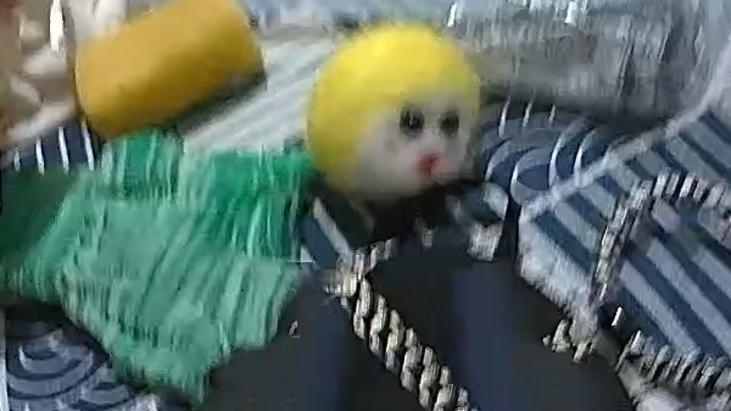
<question>Find which of the green knitted dress and the yellow roll lies farther from the camera.</question>
<answer>the yellow roll</answer>
<question>From end to end, how long is the yellow roll? [millimeters]</question>
<answer>66 mm</answer>
